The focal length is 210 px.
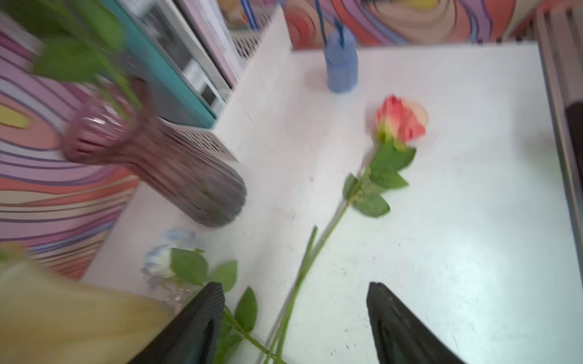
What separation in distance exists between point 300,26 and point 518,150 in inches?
20.08

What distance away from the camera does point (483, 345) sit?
8.48 inches

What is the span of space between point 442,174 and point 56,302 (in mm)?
420

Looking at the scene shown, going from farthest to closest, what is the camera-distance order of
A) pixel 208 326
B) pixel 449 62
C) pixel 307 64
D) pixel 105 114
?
pixel 307 64 → pixel 449 62 → pixel 105 114 → pixel 208 326

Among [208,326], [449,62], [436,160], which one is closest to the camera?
[208,326]

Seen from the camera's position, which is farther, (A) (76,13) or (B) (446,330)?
(B) (446,330)

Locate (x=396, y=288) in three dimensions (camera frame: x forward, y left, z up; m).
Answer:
(0.255, -0.130, -0.123)

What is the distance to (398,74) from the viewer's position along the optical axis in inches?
15.49

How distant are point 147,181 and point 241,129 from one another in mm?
190

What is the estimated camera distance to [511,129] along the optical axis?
0.974 feet

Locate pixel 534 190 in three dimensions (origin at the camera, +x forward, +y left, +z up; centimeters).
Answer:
(26.0, -31.1, -1.0)

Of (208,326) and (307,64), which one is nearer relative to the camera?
(208,326)

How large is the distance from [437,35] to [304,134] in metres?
0.38

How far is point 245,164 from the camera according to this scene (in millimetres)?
397

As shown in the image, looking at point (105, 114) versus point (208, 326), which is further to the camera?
point (105, 114)

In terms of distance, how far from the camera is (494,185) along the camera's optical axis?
273mm

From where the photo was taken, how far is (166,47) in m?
0.27

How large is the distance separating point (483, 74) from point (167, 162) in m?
0.51

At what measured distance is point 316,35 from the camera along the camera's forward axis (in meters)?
0.53

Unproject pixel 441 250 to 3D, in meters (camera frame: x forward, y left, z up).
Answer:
(0.259, -0.190, -0.080)

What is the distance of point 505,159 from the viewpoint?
0.28 meters

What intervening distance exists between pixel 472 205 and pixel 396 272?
5.19 inches

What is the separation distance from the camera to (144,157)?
217mm
